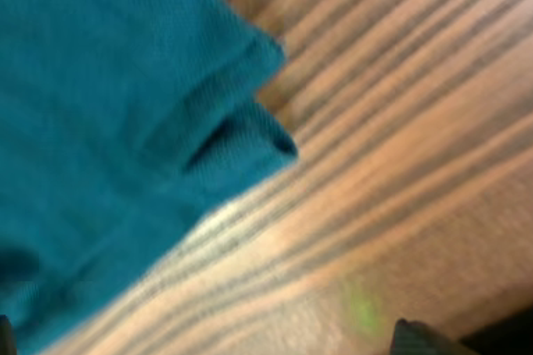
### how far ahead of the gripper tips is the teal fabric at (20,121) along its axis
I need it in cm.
Approx. 4.4 centimeters

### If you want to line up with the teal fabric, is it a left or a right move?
Left

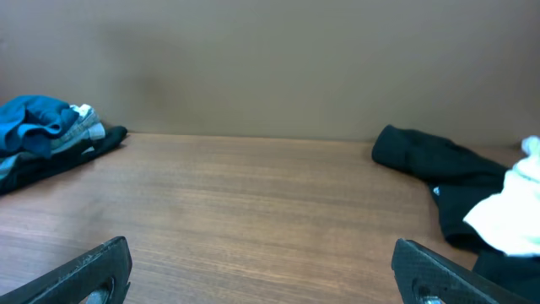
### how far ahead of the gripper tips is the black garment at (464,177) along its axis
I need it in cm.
Approx. 27.1 centimeters

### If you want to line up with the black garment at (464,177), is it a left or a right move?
Right

